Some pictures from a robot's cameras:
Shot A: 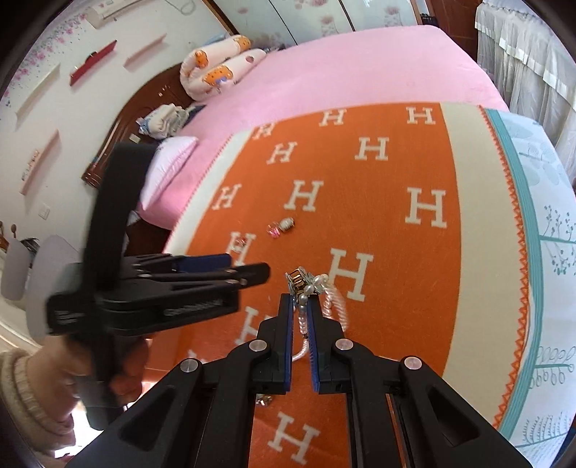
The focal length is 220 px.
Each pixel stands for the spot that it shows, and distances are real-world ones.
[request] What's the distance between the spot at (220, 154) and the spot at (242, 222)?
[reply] 242 millimetres
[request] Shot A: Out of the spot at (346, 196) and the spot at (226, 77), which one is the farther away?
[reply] the spot at (226, 77)
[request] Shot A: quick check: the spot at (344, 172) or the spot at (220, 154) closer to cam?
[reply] the spot at (344, 172)
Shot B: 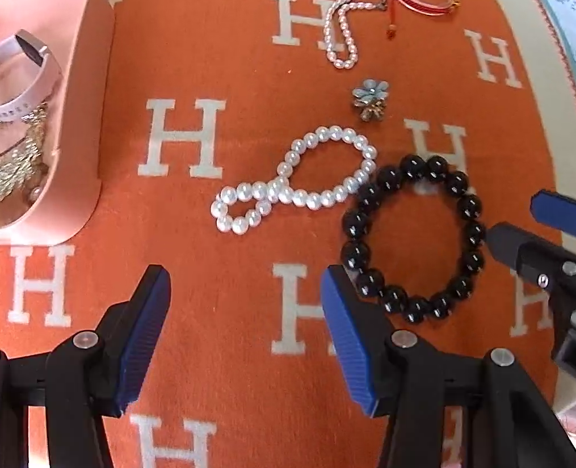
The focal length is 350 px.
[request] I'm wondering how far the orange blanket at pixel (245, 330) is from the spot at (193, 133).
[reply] 105 millimetres
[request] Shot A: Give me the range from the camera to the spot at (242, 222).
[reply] 307 millimetres
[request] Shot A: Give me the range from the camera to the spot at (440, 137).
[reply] 223 millimetres
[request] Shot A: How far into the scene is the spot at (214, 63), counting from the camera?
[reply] 1362 millimetres
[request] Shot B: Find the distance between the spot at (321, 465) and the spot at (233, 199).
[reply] 153 millimetres
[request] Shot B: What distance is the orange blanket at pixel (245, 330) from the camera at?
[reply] 165 millimetres
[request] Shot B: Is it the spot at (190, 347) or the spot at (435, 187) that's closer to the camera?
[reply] the spot at (190, 347)
